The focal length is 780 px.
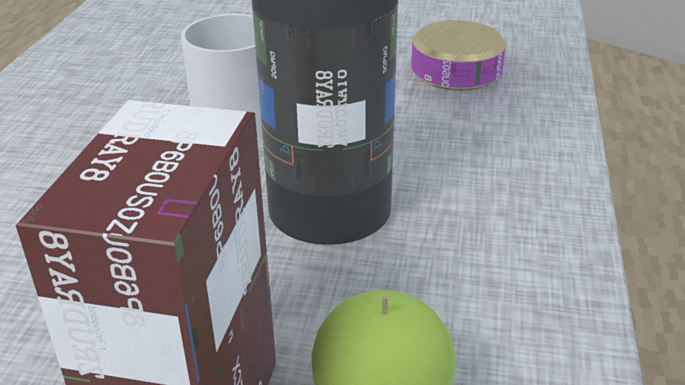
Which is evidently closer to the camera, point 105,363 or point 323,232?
point 105,363

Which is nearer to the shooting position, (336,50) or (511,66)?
(336,50)

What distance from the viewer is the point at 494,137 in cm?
63.6

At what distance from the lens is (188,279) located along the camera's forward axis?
287 millimetres

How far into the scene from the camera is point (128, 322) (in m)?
0.298

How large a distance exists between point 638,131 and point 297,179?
1.878 m

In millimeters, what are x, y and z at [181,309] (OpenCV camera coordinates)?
(-59, 43, 288)

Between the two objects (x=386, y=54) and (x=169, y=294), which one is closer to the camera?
(x=169, y=294)

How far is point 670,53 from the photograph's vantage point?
2516 mm

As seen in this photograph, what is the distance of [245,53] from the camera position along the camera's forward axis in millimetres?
594

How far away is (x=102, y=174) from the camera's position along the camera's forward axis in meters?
0.305

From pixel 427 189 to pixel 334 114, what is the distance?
136mm

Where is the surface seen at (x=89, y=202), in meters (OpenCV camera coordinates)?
(-0.094, 0.004, 0.290)

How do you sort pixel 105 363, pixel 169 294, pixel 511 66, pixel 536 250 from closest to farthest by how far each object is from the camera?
pixel 169 294 < pixel 105 363 < pixel 536 250 < pixel 511 66

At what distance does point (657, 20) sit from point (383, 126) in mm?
2282

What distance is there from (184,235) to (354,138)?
0.714ft

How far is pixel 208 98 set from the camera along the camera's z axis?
615 mm

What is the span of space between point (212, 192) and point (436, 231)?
0.262 meters

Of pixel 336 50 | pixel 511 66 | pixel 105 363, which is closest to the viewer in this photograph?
pixel 105 363

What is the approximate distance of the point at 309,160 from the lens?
487 millimetres

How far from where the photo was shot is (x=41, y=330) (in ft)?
1.515

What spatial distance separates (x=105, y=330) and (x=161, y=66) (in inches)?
19.07

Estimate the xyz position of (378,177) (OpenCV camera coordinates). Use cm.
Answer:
(2.3, -1.0, 51.1)
